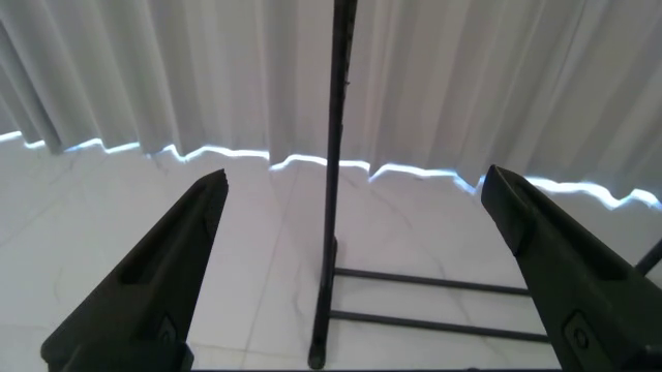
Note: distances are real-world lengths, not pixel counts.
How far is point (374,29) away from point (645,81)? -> roughly 94.3 centimetres
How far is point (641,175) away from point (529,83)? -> roughly 65.9 centimetres
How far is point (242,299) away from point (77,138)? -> roughly 105.9 centimetres
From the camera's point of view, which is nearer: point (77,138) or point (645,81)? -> point (645,81)
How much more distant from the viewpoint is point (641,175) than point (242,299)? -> roughly 43.0 centimetres
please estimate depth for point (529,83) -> roughly 114.7 centimetres
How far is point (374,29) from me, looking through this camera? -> roughly 108.9 centimetres
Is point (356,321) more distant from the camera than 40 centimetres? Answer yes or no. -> yes
